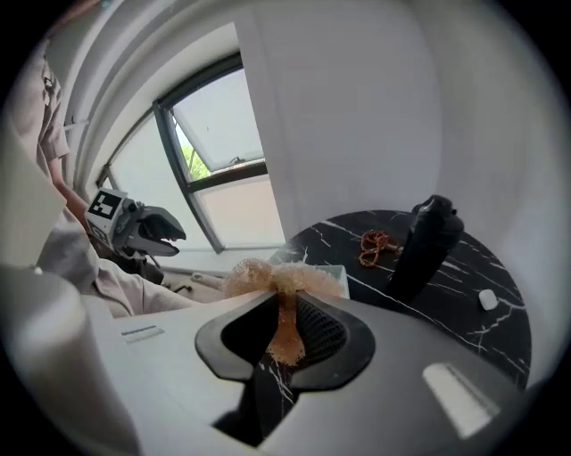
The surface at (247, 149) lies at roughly 42 in from the camera.
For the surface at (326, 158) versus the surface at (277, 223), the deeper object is the surface at (277, 223).
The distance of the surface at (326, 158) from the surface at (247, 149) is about 30 in.
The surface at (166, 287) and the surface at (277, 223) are 59 in apart.
